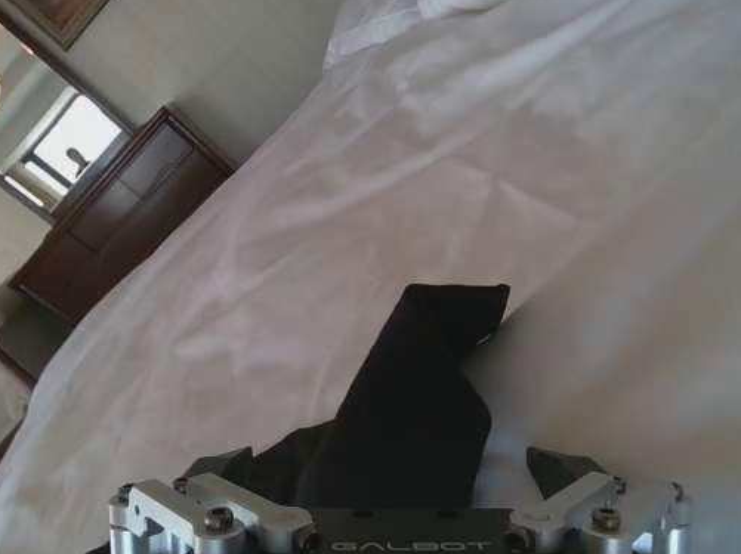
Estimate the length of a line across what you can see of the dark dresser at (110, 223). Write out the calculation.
True size: about 115.1 cm
Opposite edges: (35, 299), (198, 136)
Apparent size = sqrt((198 - 35)^2 + (299 - 136)^2) = 231 px
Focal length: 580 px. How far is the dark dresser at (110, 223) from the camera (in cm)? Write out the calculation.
Depth = focal length * true size / apparent size = 580 * 115.1 / 231 = 289.0 cm
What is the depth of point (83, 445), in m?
0.67
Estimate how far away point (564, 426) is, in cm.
19.8
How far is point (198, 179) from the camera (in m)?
2.82
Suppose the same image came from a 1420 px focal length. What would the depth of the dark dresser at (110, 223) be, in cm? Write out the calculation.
Depth = focal length * true size / apparent size = 1420 * 115.1 / 231 = 707.5 cm
